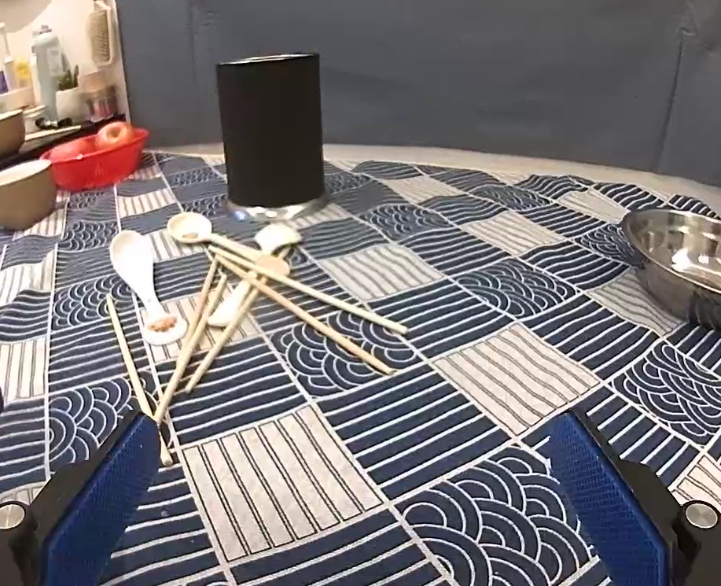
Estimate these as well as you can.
Query: Estimate the distance between the camera and the surface at (550, 389). Measure in centimeters.
Result: 25.2
Query: The surface at (231, 412) is how far from the camera, in centimeters?
Result: 24.6
Query: How far is the surface at (31, 115) from me, looking through this camera, in centimeters?
Result: 78.3
